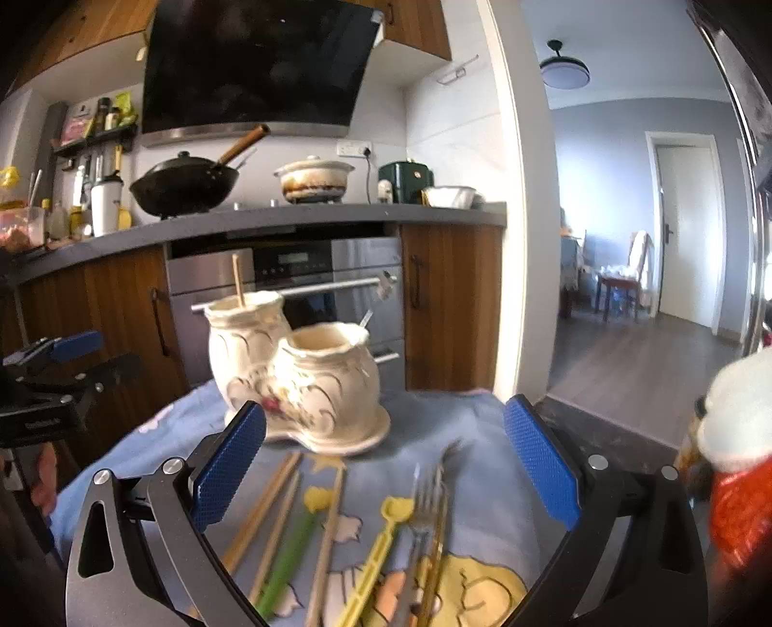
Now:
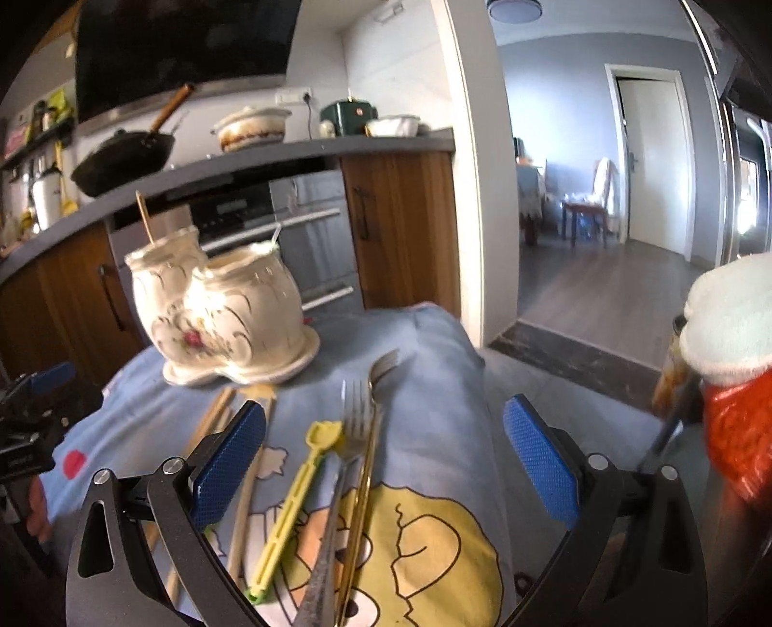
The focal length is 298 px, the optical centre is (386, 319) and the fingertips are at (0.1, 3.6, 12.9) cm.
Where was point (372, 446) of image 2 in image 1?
[442, 522]
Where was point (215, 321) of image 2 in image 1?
[303, 396]
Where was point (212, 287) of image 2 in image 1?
[305, 365]
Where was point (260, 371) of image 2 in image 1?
[334, 443]
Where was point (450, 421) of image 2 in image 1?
[506, 504]
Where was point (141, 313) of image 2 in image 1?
[215, 366]
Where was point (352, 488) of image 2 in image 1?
[425, 556]
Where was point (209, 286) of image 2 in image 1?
[302, 364]
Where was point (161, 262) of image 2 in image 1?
[248, 327]
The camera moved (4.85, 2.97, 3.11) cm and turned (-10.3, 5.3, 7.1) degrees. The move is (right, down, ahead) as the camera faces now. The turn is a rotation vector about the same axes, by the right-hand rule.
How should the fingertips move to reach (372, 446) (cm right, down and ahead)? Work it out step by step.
Match in image 1: (442, 522)
Lens distortion: too large to triangulate
Depth ≈ 17.8 cm
Right of the camera ≈ -0.9 cm
Down from the camera ≈ 8.2 cm
From the fingertips = (right, down, depth) - fingertips = (-0.9, 8.2, 17.8) - (0.1, 3.6, 12.9) = (-1.0, 4.6, 4.9) cm
Is that point where the fingertips would close? no
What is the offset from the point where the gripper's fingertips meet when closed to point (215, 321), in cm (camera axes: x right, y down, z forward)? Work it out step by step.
Match in image 1: (303, 396)
Lens distortion: too large to triangulate
Depth ≈ 20.6 cm
Right of the camera ≈ -13.4 cm
Down from the camera ≈ 0.2 cm
From the fingertips = (right, down, depth) - fingertips = (-13.4, 0.2, 20.6) - (0.1, 3.6, 12.9) = (-13.5, -3.4, 7.7) cm
Is that point where the fingertips would close? no
